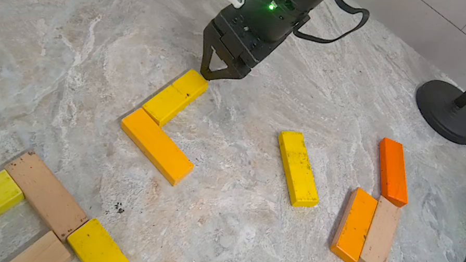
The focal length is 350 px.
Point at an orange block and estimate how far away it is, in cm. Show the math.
Location: (357, 215)
Edges: (342, 258), (367, 193)
Apparent size = sqrt((367 - 342)^2 + (258 - 193)^2) = 70 px
Physical size: about 8.4 cm
Distance from the camera = focal length * physical size / apparent size = 350 * 8.4 / 70 = 42.0 cm
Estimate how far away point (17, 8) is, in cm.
43.9
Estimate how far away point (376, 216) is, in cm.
41.5
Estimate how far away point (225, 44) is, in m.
0.394
